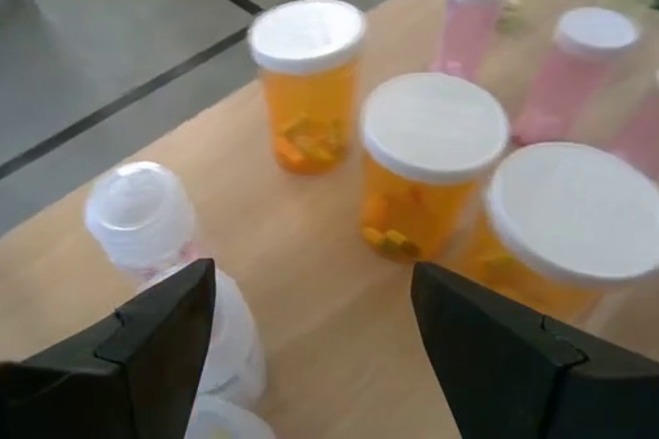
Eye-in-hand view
Operator: To tap the pink bottle seen at (x=595, y=34) on the edge farthest from the gripper, which edge should the gripper aim for, right or left as seen by the camera?
Robot: right
Operator: In a copy of this image mirrored left-to-right, is the pink bottle seen at (x=595, y=34) to the left or right of the white cap seen at (x=435, y=127)?
Robot: left
